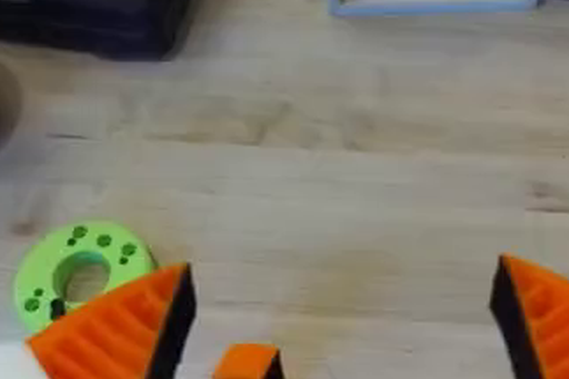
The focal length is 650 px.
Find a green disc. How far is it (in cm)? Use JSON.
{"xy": [94, 242], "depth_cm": 43.7}
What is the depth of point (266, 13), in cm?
56.8
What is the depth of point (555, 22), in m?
0.562
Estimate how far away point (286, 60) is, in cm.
54.1
